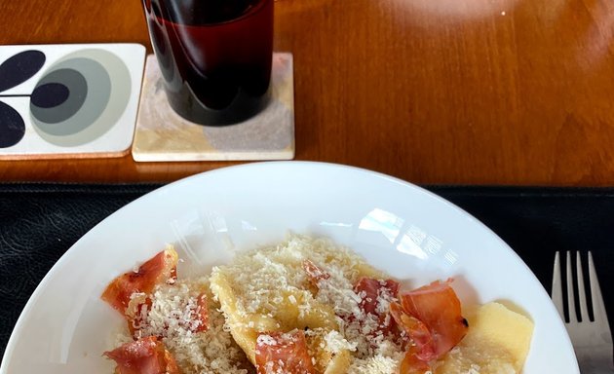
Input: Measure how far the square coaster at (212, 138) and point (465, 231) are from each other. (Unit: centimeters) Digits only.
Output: 18.0
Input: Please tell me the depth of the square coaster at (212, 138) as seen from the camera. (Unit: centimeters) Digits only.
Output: 65.2
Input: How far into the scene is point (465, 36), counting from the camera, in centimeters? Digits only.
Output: 70.8
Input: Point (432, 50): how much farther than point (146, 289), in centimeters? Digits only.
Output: 15.4
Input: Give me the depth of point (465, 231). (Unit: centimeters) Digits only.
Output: 55.9
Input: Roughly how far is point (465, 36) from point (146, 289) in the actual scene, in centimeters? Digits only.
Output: 29.7
